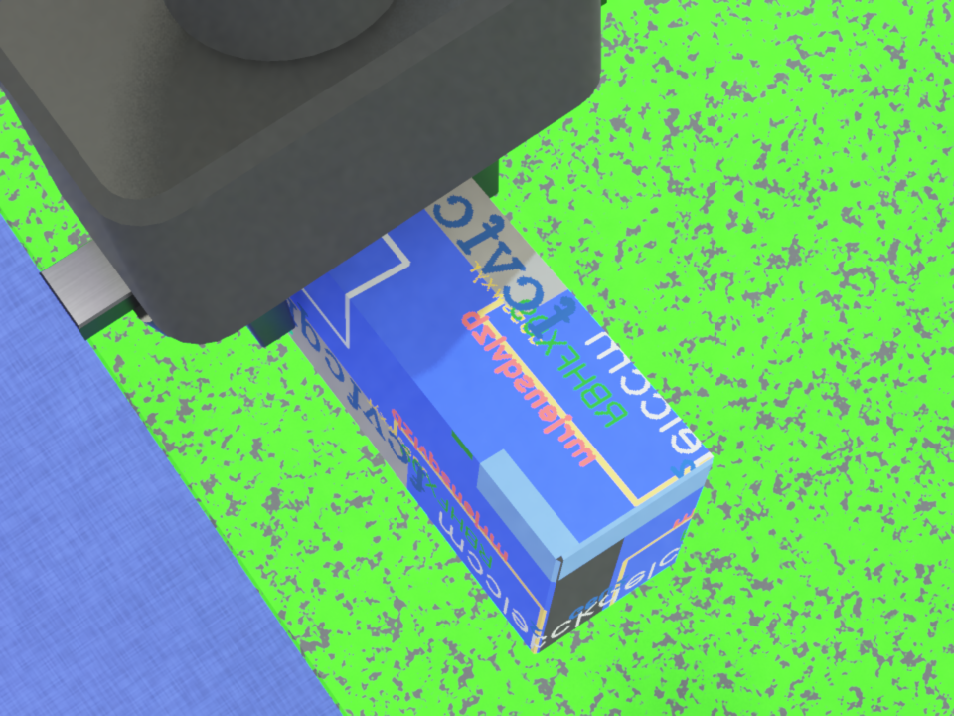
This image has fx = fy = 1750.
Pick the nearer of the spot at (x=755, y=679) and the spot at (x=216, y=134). Closer: the spot at (x=216, y=134)
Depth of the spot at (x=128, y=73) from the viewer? The spot at (x=128, y=73) sits about 30.3 cm away.
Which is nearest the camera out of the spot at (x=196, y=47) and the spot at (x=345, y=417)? The spot at (x=196, y=47) is nearer.
